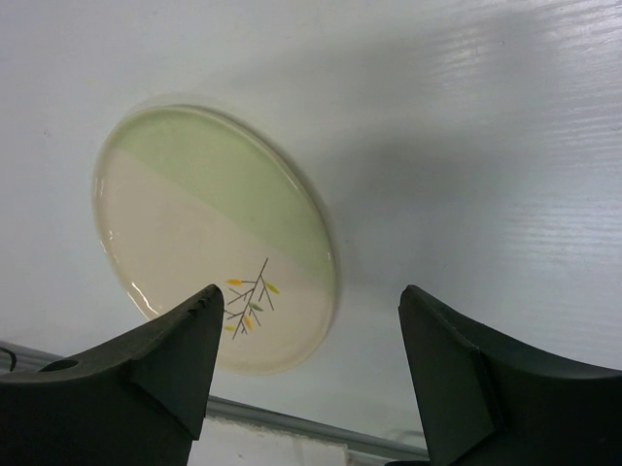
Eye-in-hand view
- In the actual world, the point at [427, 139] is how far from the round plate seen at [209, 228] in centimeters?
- 16.1 centimeters.
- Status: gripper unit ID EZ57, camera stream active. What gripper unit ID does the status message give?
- EZ57
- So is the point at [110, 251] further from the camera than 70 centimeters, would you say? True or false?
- False.
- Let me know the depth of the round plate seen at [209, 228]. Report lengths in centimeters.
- 27.1 centimeters.
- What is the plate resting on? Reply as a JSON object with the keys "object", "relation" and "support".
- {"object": "plate", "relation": "on", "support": "white surface"}
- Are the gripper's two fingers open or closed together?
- The two fingers are open, with a gap between them.
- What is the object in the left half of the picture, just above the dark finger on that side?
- It is a cream and pale green plate with a small branch design.
